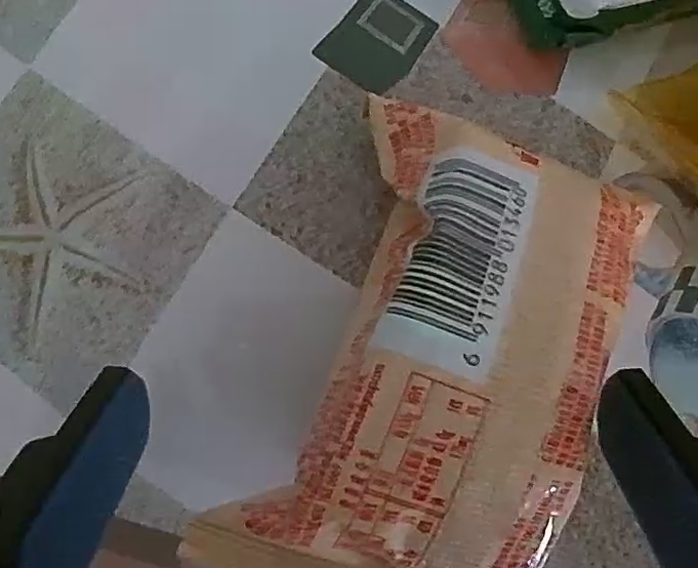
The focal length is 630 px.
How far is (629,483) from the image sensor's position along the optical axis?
0.319ft

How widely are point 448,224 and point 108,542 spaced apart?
105 mm

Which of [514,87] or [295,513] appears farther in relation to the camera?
[514,87]

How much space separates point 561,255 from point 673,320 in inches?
2.11

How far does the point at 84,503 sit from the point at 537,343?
75 millimetres

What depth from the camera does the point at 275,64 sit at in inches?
5.45

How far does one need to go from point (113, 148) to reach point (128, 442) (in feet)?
0.226

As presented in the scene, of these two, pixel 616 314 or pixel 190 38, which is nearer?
pixel 616 314

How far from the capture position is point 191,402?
0.133 m

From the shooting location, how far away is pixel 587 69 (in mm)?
139

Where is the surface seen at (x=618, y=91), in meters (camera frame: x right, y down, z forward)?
(0.066, -0.046, 0.139)

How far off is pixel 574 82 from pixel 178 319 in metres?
0.107

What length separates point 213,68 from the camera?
0.453 feet

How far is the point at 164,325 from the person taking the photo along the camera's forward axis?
0.134 meters

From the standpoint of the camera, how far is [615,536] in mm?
132

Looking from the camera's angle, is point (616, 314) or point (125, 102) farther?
point (125, 102)

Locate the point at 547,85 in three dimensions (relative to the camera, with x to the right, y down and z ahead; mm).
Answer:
(47, -46, 139)

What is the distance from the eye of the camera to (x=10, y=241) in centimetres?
13.5

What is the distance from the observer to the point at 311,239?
0.446 ft

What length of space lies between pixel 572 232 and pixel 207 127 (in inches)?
3.25

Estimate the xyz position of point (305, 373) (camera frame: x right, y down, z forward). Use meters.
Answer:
(-0.009, 0.019, 0.134)
